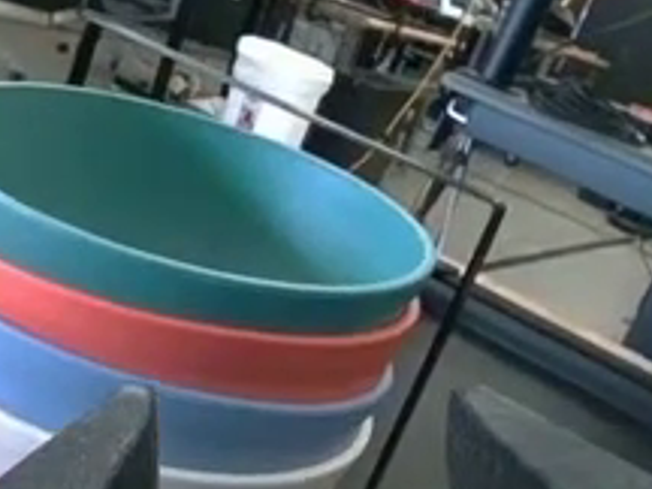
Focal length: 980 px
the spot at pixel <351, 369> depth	24.2 centimetres
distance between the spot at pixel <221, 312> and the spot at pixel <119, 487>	13.4 centimetres
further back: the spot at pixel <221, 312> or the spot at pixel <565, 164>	The spot at pixel <565, 164>
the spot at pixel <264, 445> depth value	23.3 centimetres
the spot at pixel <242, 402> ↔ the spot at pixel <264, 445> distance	1.6 centimetres
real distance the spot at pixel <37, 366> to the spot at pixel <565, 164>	106.2 centimetres
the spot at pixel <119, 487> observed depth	8.0 centimetres
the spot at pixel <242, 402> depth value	22.3 centimetres
